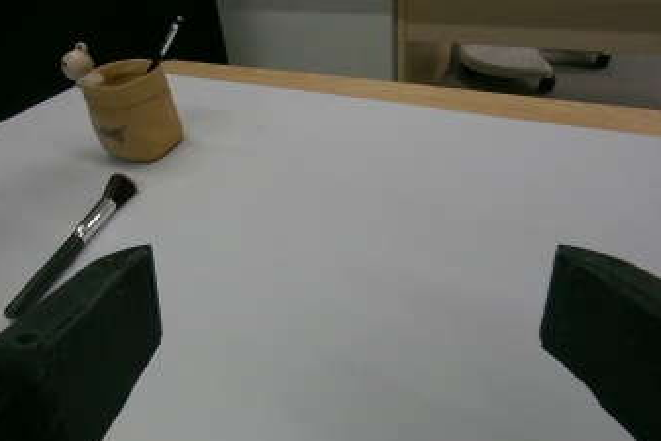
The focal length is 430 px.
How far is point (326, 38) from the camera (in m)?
1.52
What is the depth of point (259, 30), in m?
1.58
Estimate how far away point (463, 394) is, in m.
0.20
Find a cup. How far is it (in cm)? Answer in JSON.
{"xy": [136, 122], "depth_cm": 38.7}
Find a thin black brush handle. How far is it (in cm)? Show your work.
Location: (32, 291)
Edge pixels: (9, 318), (80, 238)
Size in the image = sqrt((80 - 9)^2 + (318 - 238)^2) = 107 px
Actual size ≈ 7.3 cm
Distance from the camera = focal length * actual size / size in the image = 430 * 7.3 / 107 = 29.3 cm
